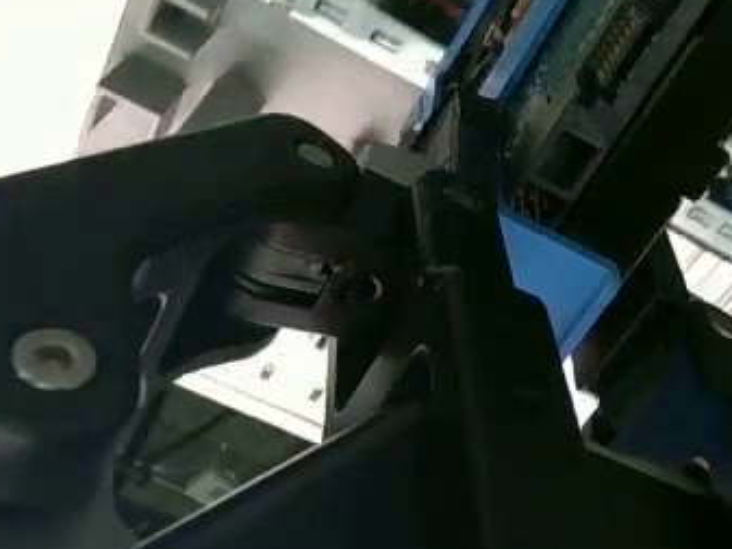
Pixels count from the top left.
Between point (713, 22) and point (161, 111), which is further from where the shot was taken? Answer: Point (161, 111).
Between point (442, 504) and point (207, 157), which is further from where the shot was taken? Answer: Point (207, 157).
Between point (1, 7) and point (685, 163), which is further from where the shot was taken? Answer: Point (1, 7).
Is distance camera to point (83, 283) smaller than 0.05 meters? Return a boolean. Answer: False
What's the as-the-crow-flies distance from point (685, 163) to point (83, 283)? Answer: 0.083 meters.
